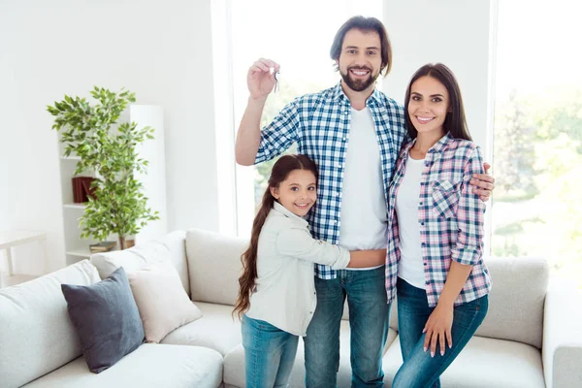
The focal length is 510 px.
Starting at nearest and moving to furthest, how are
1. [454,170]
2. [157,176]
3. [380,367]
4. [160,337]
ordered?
1. [454,170]
2. [380,367]
3. [160,337]
4. [157,176]

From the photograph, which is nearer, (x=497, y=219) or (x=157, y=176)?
(x=497, y=219)

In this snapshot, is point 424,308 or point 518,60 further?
point 518,60

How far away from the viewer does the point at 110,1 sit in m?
4.07

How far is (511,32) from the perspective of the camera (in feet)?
10.3

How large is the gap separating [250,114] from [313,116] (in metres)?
0.22

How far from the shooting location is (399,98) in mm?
3211

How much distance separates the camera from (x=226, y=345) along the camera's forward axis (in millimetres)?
2508

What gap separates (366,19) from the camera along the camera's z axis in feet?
5.61

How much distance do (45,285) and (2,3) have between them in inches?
138

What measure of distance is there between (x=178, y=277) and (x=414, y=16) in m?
2.07

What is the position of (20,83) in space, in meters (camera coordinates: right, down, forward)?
(-2.44, -0.99, 4.64)

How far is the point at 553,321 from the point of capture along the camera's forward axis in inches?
85.3

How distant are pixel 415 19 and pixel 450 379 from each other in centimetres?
208

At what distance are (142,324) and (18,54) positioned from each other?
10.8 feet

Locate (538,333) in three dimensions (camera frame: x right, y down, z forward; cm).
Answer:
(117, 66, 243)

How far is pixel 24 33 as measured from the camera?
4.52m

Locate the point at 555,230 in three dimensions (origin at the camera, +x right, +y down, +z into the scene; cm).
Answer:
(165, 23, 321)

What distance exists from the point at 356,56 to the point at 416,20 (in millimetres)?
1631

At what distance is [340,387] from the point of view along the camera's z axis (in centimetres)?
226

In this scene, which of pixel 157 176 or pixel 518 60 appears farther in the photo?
pixel 157 176

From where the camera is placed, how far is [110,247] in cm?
384

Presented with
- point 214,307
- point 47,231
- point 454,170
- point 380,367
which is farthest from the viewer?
point 47,231
